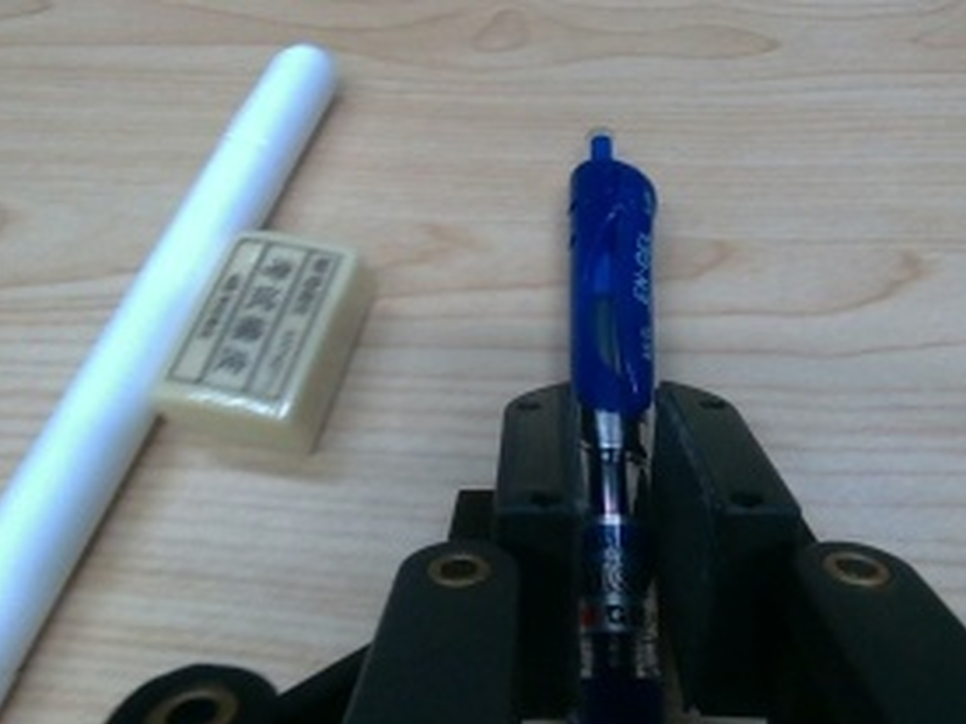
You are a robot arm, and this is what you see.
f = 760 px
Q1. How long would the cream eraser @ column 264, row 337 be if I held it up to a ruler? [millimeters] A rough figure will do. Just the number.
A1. 34

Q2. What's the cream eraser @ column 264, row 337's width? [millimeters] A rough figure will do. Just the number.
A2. 23

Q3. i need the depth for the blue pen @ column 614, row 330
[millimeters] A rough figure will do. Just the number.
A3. 99

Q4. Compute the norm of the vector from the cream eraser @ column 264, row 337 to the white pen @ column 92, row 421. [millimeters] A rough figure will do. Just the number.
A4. 27

